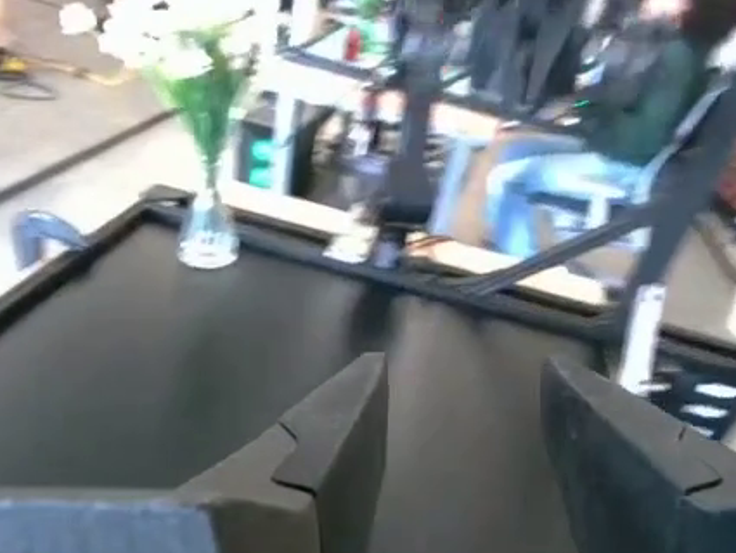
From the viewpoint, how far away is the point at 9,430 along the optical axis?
0.53 metres

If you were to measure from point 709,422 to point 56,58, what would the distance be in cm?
449.1

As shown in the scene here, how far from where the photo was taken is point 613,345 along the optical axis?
799 mm

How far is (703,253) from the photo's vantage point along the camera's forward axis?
3312 mm

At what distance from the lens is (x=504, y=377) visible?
2.311ft

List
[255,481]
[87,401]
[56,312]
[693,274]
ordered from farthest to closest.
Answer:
[693,274], [56,312], [87,401], [255,481]

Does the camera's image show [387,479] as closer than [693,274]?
Yes

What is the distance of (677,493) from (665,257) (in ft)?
2.50

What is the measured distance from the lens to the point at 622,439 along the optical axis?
69mm

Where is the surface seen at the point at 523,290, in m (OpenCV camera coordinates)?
(0.245, 0.022, 0.862)

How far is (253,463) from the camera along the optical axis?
64 millimetres

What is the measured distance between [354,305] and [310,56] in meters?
1.43

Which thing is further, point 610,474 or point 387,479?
point 387,479

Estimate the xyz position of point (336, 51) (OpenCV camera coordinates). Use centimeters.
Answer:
(-10.8, -80.9, 204.7)

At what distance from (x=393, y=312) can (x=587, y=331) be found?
0.953 ft

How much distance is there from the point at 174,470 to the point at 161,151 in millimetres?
2974

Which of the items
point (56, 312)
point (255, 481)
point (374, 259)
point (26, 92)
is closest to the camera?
point (255, 481)

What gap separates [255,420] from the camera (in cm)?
58.1

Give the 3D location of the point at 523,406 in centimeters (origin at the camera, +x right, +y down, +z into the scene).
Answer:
(19.0, 15.8, 66.5)

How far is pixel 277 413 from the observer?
592 millimetres

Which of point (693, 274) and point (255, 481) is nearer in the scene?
point (255, 481)

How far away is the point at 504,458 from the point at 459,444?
1.99 inches

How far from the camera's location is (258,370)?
64.3 cm
